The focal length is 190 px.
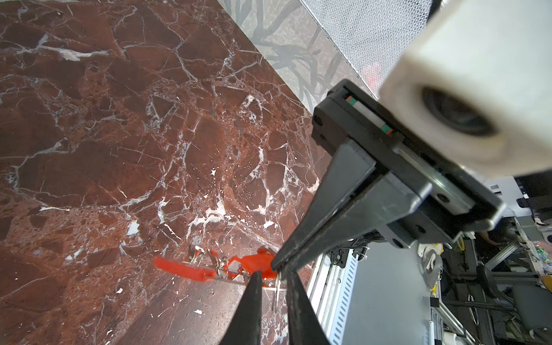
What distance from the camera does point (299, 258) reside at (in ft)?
0.342

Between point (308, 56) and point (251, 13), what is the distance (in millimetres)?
227

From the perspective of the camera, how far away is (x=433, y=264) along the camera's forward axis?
753mm

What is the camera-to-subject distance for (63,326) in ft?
0.747

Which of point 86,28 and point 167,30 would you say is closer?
point 86,28

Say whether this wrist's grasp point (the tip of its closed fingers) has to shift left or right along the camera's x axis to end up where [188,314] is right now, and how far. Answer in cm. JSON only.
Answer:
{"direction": "left", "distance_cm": 13.1}

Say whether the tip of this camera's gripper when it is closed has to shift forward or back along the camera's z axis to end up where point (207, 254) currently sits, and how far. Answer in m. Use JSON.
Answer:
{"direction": "forward", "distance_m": 0.241}

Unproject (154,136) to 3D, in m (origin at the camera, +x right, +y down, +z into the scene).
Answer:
(-0.221, -0.060, 0.356)

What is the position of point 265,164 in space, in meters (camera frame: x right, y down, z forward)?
(-0.023, -0.017, 0.480)

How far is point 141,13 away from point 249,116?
0.308 metres

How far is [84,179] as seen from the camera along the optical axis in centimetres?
28.2

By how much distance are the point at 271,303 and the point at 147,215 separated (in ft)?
0.878

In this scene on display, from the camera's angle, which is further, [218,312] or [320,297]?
[320,297]

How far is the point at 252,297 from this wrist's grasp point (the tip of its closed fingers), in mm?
21

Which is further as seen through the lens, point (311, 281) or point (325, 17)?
point (325, 17)

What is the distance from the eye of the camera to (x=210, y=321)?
30.9 cm

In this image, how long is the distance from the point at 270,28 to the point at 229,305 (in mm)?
714

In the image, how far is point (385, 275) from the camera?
588 millimetres

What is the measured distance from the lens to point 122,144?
12.71 inches

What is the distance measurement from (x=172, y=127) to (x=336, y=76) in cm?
51.4

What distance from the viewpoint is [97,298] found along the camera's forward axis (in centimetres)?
25.0

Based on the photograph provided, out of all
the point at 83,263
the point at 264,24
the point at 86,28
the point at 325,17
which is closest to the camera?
the point at 83,263

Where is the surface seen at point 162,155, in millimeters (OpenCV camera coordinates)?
(-205, -28, 352)

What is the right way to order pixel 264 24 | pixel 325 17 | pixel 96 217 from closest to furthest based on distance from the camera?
pixel 96 217 → pixel 325 17 → pixel 264 24

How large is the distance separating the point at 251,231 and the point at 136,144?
0.256 m

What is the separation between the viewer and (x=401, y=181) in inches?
3.67

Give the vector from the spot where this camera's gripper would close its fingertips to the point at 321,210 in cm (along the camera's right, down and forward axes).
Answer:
(2.5, -3.2, 0.8)
